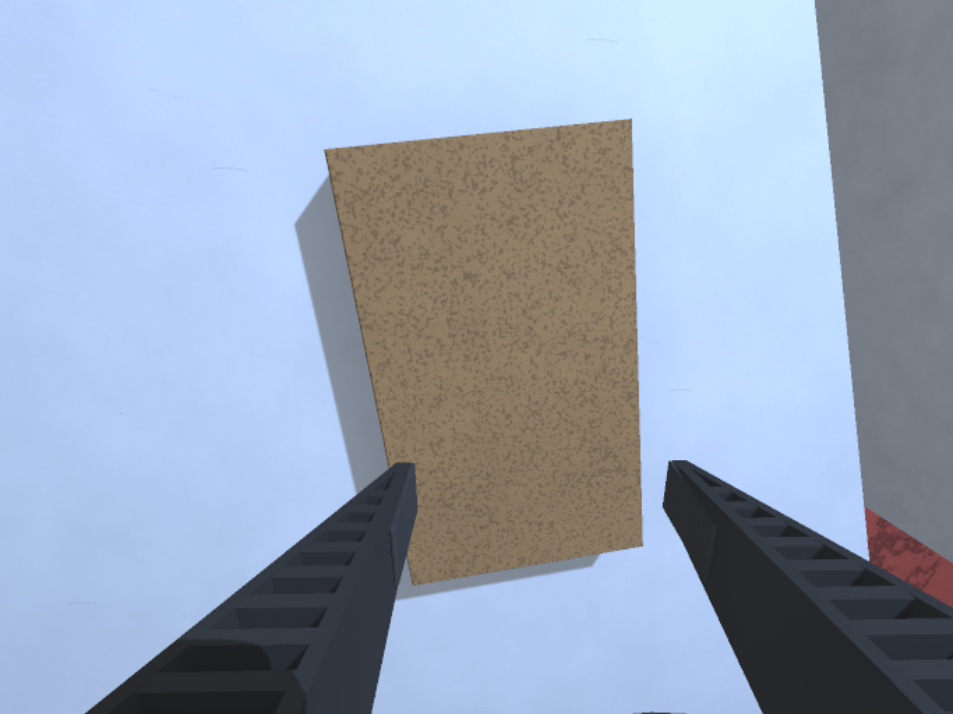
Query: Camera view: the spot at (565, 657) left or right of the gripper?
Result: Right.
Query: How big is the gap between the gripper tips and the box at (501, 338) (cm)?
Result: About 11.4 centimetres.
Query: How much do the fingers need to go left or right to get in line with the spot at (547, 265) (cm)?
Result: Right by 1.3 centimetres.
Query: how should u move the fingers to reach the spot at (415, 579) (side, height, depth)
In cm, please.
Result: Left by 5.5 centimetres, then down by 12.4 centimetres, then forward by 10.2 centimetres.
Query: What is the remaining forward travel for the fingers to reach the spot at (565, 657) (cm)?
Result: About 13.5 centimetres.
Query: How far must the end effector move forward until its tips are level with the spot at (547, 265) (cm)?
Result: About 11.7 centimetres.
